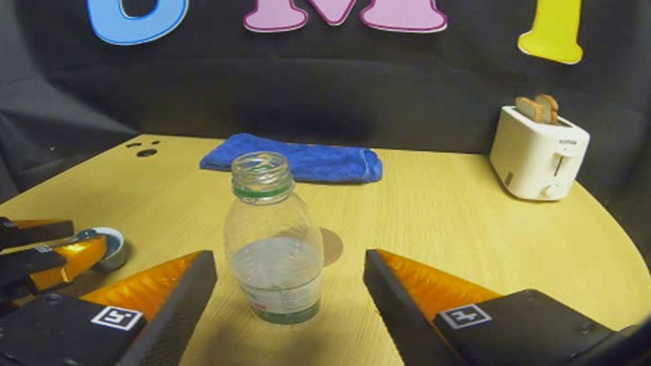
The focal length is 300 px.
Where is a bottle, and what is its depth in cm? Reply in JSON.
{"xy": [273, 236], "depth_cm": 16.6}
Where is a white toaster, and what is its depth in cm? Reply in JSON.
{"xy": [538, 149], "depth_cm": 36.7}
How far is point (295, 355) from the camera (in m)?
0.22
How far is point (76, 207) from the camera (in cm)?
47.7
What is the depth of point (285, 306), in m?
0.19
